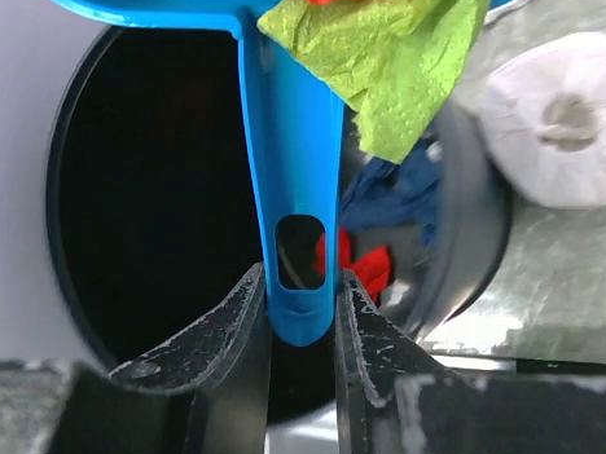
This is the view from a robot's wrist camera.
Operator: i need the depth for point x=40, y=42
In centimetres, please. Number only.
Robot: 33.2
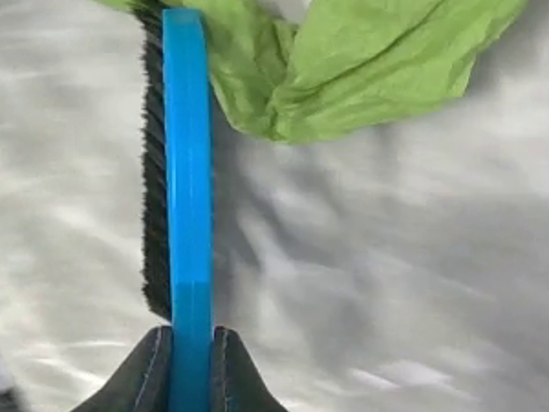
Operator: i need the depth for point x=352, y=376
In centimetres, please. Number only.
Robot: 21.4
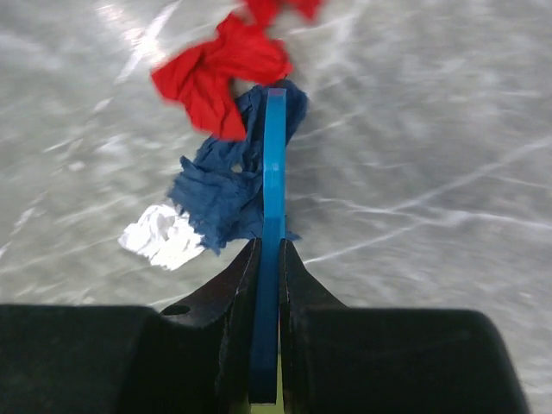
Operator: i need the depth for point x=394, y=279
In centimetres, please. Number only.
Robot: 27.9
